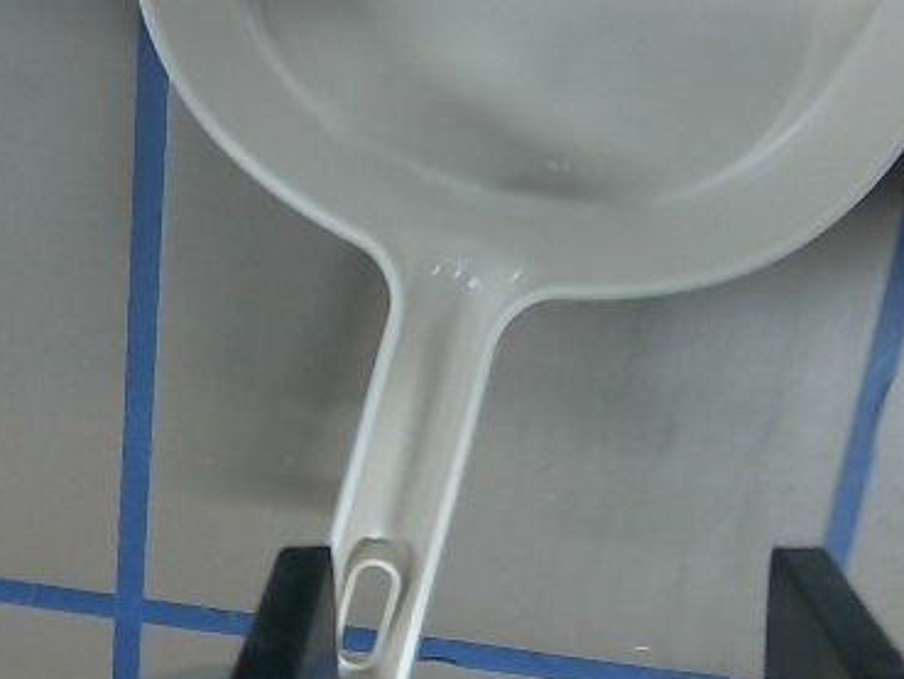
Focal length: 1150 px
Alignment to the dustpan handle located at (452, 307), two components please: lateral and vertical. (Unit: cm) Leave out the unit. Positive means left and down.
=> [+2.1, -1.0]
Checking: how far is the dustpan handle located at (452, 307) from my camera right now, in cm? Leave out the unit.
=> 29.8
